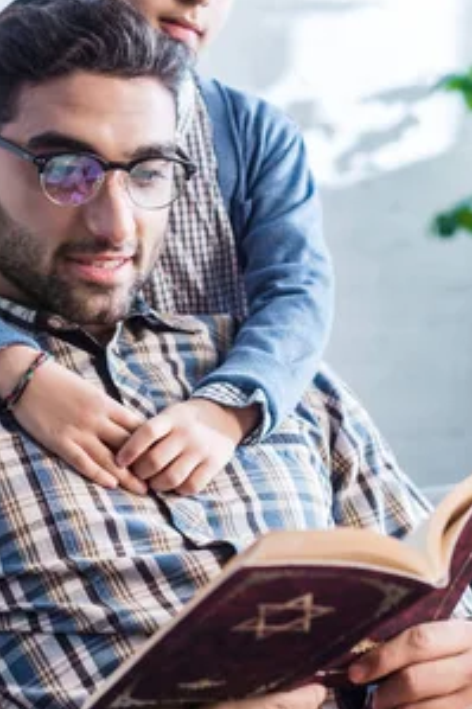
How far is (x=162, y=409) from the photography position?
1780 millimetres

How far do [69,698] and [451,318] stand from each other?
10.5 feet

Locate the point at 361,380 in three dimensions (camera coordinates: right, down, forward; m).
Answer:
(0.30, 0.06, 4.51)

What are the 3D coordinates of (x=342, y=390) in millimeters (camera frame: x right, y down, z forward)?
(109, 36, 1926)

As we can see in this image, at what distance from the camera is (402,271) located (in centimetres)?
453

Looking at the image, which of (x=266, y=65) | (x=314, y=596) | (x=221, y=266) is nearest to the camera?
(x=314, y=596)

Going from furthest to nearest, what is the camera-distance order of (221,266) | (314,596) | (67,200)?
(221,266), (67,200), (314,596)

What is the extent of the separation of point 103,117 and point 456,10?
296cm

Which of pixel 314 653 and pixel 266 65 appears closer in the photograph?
pixel 314 653

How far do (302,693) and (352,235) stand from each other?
3177 millimetres

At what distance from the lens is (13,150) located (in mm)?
1722

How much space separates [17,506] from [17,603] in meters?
0.09

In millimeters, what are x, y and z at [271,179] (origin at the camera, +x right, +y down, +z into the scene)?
(41, -202, 2174)

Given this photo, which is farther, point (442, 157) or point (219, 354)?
point (442, 157)

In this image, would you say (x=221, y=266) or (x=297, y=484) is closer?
(x=297, y=484)

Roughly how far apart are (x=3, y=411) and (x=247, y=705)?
0.48 meters

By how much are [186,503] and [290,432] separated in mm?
185

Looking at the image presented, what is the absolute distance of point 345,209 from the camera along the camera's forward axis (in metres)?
4.42

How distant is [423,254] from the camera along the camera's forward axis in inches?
179

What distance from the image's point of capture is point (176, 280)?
2017 mm

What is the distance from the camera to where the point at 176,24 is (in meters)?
2.18

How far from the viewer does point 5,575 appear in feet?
5.17

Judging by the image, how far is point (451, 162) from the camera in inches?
180
